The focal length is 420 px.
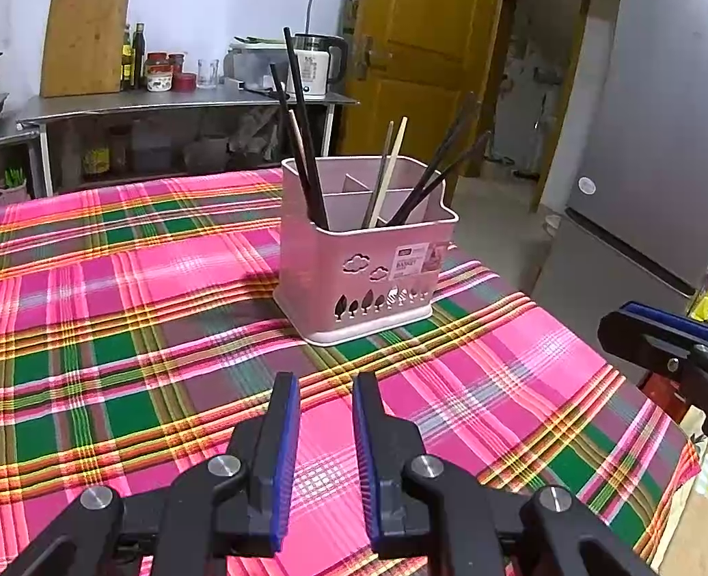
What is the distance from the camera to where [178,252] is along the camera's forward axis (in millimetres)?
457

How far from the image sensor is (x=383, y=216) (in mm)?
393

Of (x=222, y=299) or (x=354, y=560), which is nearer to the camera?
(x=354, y=560)

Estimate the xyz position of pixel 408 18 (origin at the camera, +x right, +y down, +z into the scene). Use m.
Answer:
(0.245, -1.127, 1.499)

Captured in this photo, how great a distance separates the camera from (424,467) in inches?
3.09

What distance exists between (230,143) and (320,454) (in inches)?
62.89

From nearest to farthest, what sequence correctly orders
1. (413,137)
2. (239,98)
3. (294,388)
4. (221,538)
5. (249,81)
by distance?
(221,538), (294,388), (239,98), (249,81), (413,137)

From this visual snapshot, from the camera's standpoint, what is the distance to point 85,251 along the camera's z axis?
0.422 meters

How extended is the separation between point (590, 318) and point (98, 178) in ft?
5.893

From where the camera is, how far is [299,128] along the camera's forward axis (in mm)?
290

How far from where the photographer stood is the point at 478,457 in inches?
11.57

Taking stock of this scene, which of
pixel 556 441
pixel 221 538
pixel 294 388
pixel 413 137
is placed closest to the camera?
pixel 221 538

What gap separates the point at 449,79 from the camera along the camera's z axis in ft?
5.949

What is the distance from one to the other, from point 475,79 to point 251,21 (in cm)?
115.5

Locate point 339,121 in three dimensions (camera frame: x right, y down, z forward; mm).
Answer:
(-53, -687, 1643)

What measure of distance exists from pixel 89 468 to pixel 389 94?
175.5 centimetres

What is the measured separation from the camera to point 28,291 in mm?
344

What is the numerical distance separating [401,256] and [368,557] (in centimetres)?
24.5

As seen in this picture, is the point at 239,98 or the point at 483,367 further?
the point at 239,98

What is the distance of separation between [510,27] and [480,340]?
3635 millimetres

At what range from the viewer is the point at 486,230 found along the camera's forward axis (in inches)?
100.51

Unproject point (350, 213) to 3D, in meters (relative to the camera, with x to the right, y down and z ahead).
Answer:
(-0.003, -0.066, 0.371)

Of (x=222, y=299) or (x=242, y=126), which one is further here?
(x=242, y=126)
